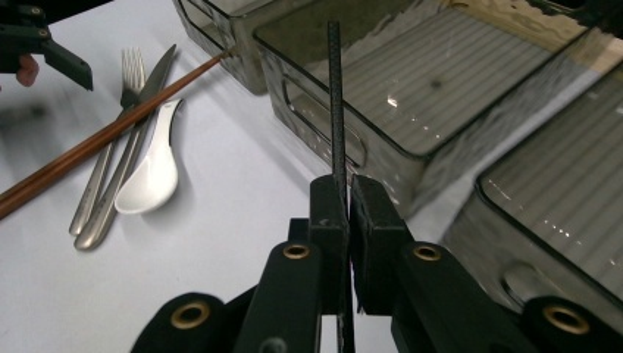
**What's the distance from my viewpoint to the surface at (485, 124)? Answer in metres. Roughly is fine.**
0.18 metres

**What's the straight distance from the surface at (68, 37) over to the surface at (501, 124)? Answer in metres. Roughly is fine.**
0.48 metres

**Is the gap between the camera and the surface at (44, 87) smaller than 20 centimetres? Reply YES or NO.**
NO

